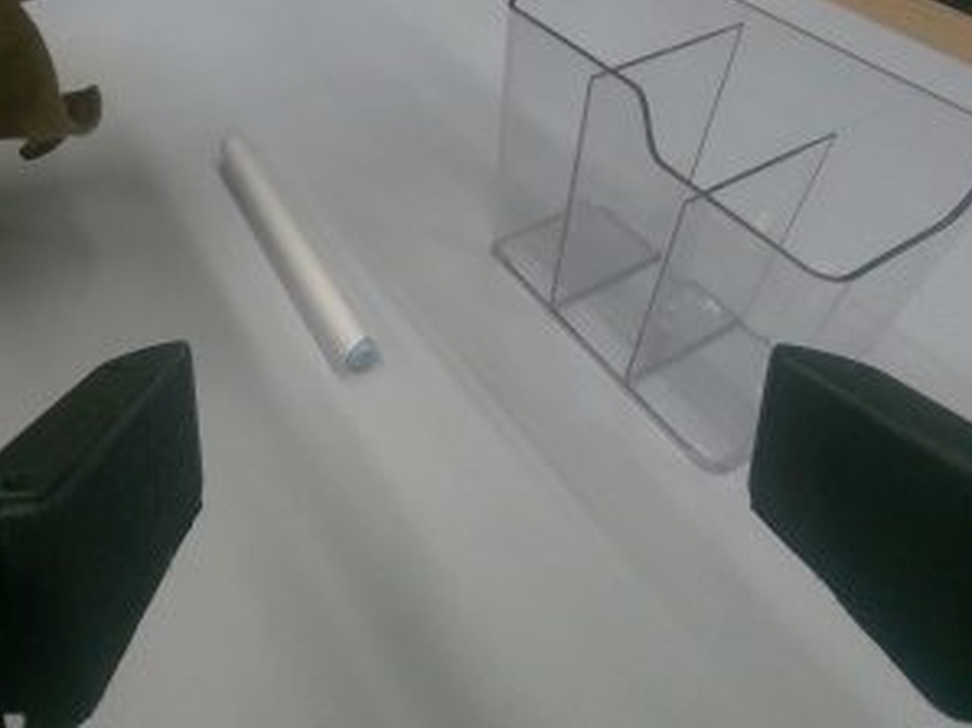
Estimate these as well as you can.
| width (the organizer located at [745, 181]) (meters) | 0.134 |
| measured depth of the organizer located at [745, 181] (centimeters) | 18.9 |
